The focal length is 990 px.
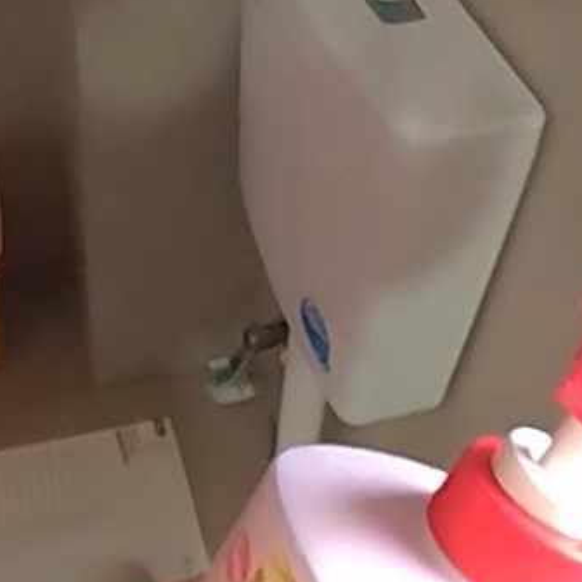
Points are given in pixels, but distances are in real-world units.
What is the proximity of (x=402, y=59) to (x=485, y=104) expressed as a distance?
2.87 inches

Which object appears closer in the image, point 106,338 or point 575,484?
point 575,484

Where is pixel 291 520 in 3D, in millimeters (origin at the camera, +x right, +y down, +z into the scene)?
(-1, 50, 230)

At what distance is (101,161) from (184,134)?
0.13 meters

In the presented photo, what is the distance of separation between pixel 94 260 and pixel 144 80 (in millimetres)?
341

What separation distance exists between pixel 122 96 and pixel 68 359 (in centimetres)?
43.6

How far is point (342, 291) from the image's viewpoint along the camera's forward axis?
84.9 cm

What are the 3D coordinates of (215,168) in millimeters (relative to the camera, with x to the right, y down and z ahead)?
(-95, -155, 1241)

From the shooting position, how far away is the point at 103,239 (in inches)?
53.77

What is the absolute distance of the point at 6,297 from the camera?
4.601 ft

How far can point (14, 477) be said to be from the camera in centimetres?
138.4

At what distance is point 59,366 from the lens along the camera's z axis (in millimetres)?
1405

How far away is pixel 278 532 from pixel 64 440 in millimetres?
1218

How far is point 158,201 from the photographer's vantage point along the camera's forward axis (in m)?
1.28

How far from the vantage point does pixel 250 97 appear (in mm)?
894

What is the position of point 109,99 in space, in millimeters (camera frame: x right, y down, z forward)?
(-215, -227, 1144)

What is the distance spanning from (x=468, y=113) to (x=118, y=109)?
25.15 inches

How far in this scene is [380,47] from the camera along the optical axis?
672 millimetres

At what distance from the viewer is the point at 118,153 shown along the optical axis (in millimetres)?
1226
